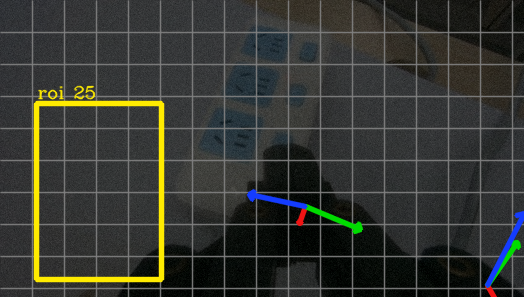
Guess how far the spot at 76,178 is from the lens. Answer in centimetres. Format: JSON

{"estimate_cm": 19.0}

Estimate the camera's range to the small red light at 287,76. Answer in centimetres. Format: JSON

{"estimate_cm": 19.6}

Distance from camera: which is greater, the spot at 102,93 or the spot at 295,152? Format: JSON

{"estimate": "spot at 102,93"}

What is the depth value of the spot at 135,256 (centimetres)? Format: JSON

{"estimate_cm": 16.8}

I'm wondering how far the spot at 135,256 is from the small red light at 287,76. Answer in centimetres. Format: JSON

{"estimate_cm": 15.8}

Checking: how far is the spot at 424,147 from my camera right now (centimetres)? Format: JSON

{"estimate_cm": 20.6}

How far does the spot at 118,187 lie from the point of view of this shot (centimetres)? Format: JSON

{"estimate_cm": 18.8}

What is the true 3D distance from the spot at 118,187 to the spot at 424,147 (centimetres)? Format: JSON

{"estimate_cm": 22.9}

